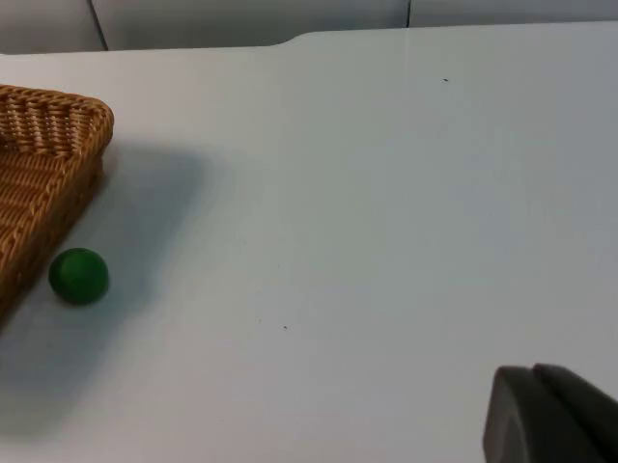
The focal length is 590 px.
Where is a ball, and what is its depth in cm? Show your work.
Location: (78, 276)
Endpoints: (78, 248), (78, 305)
Size in the image = 305 - 248 = 57 px
True size ≈ 4.6 cm
Depth = focal length · true size / size in the image = 590 · 4.6 / 57 = 47.6 cm
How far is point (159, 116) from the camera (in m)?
0.66
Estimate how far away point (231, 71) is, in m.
0.71
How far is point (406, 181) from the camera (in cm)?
56.6
